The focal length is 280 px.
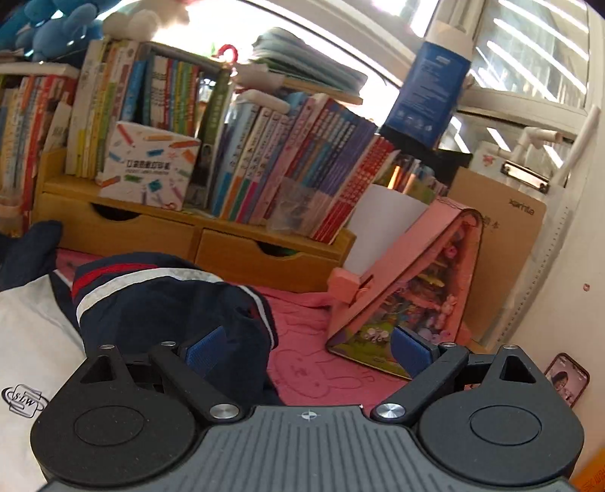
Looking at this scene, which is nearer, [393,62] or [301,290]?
[301,290]

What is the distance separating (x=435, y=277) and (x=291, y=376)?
0.20 metres

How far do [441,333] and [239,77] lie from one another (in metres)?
0.44

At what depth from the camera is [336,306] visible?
421mm

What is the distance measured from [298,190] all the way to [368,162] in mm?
133

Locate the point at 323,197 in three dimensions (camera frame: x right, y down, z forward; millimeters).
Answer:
(23, -101, 451)

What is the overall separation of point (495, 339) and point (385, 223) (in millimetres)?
265

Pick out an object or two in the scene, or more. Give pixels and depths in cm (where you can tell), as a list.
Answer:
- pink mat (325, 374): 31.1 cm
- pink picture book (408, 287): 32.1 cm
- phone (567, 382)
- white chest (34, 333)

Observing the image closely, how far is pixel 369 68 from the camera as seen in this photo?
539 millimetres

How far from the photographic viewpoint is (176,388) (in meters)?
0.06

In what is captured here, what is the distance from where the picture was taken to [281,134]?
0.36 metres

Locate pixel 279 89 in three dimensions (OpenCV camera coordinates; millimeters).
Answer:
(-42, -247, 357)

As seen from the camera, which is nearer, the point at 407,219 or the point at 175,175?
the point at 175,175

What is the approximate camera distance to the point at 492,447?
0.04 m

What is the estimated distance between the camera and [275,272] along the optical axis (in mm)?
417

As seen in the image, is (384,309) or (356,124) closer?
(384,309)

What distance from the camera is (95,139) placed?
0.29 m

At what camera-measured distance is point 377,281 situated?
35.9 centimetres
